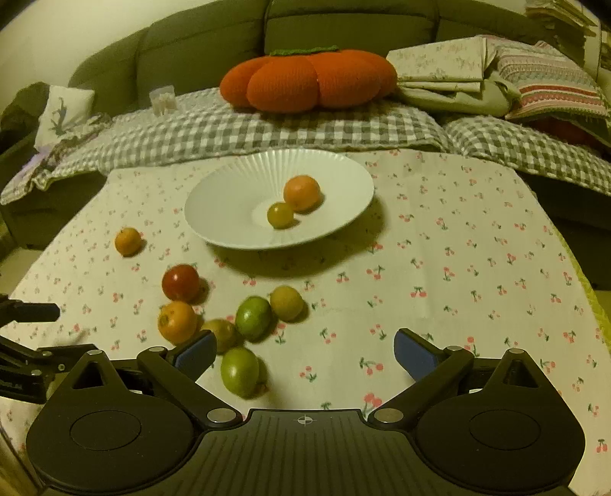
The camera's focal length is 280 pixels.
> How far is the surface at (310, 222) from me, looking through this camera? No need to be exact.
Depth: 0.30 metres.
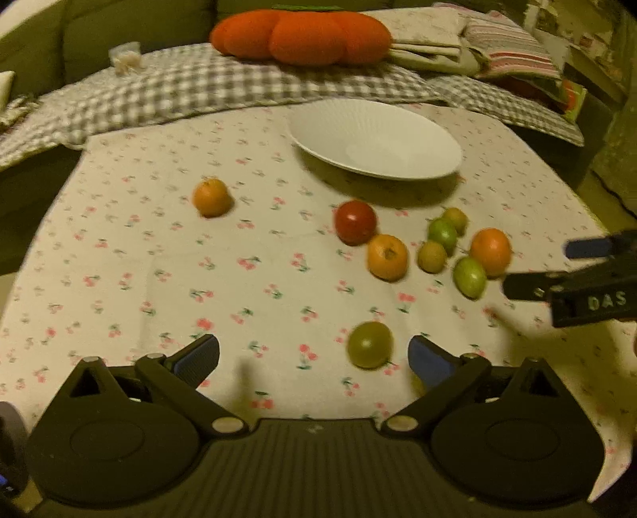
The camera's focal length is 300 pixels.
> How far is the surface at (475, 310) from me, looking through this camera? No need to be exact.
Depth: 0.21 metres.
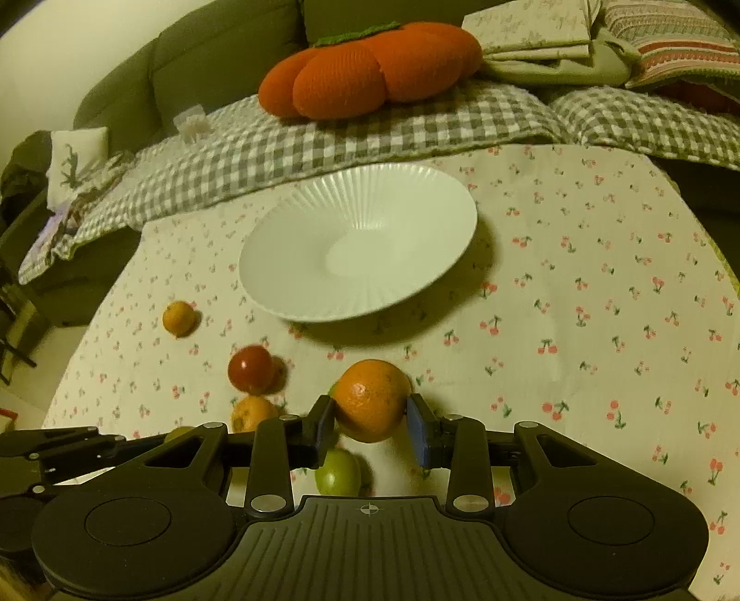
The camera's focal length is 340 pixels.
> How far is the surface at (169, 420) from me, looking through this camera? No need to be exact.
Depth: 0.26 metres.
